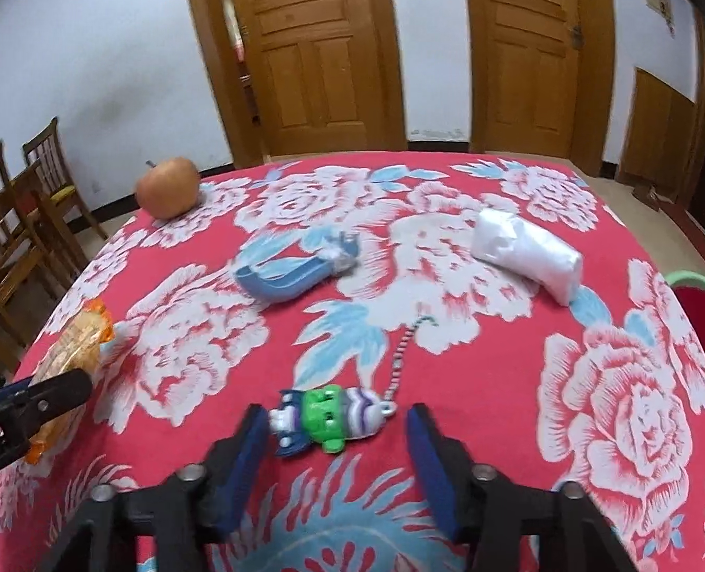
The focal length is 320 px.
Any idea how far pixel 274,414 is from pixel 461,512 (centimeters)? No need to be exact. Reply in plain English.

Measured point to point, pixel 274,414 and pixel 461,512 are 8 cm apart.

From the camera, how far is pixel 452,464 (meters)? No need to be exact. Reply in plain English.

The camera is separated from pixel 452,464 by 0.08 m.

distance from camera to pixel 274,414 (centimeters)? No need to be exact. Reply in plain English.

From the viewpoint of this photo, pixel 274,414 is 12 cm away.

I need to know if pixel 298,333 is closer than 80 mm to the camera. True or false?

False

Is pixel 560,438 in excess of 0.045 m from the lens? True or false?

True

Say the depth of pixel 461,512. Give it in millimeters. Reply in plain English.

The distance between the lens and pixel 461,512 is 61 mm.

